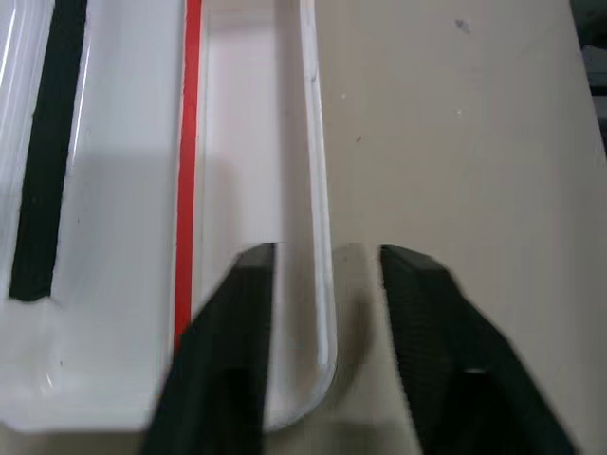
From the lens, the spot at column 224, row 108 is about 12.9 centimeters away.
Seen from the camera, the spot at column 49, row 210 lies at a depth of 12.4 centimeters.
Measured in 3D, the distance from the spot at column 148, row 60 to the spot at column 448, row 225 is 11.9 centimeters.
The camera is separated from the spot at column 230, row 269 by 9.4 centimeters.
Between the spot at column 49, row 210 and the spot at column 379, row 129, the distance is 11.3 centimeters.
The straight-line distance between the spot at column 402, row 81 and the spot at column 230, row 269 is 8.7 centimeters.
